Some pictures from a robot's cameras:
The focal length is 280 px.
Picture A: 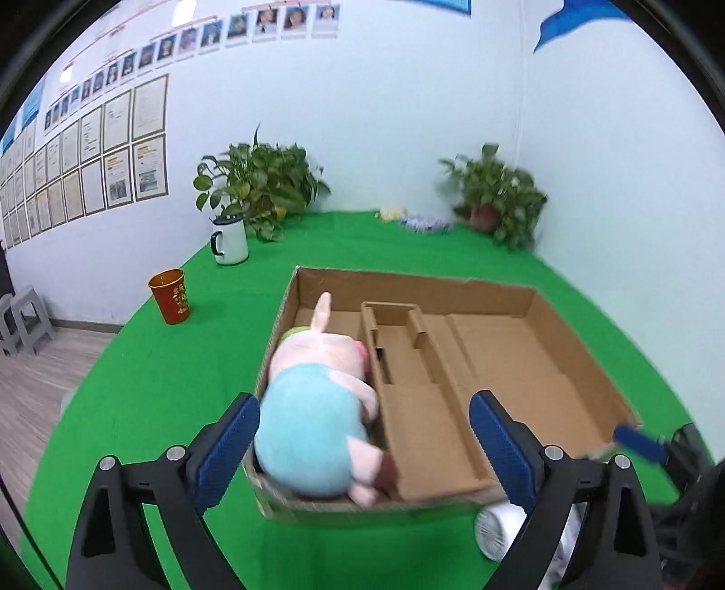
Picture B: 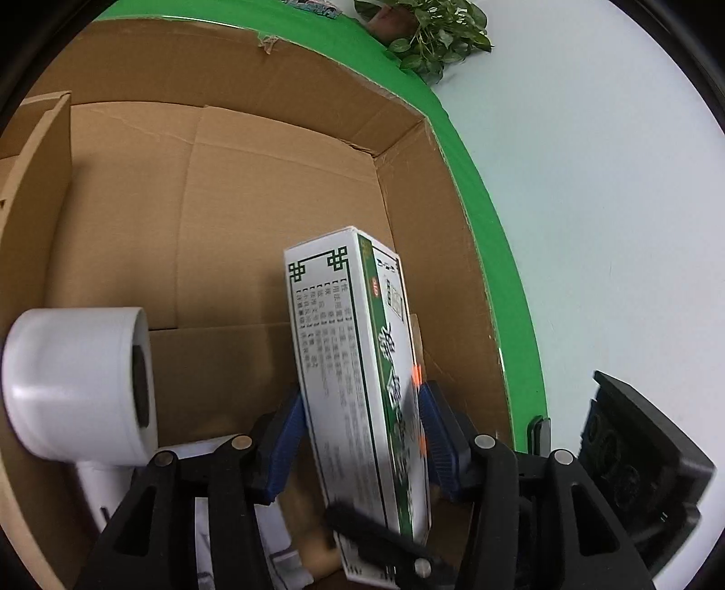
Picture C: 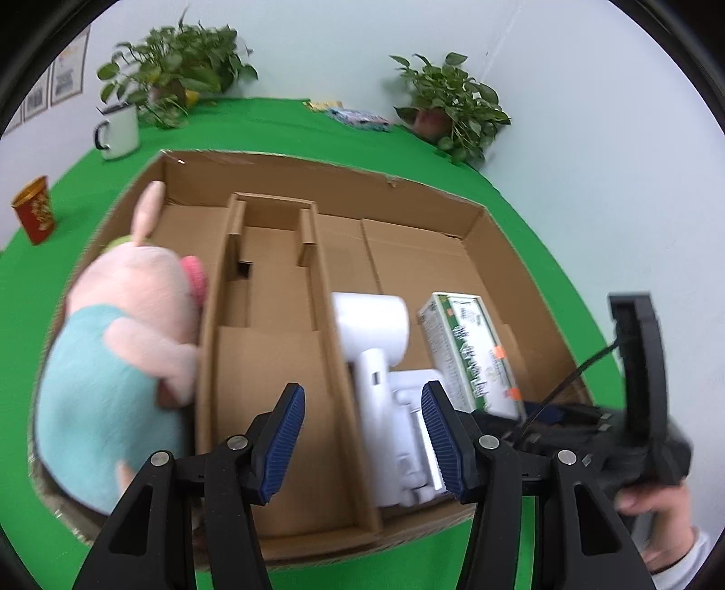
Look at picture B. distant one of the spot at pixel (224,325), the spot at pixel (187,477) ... The spot at pixel (224,325).
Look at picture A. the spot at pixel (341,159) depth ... 107 cm.
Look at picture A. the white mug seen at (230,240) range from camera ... 64 cm.
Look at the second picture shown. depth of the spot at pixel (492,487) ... 6 cm.
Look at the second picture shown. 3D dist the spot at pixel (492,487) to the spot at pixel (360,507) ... 7 cm.
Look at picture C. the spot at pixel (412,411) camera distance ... 20 cm.
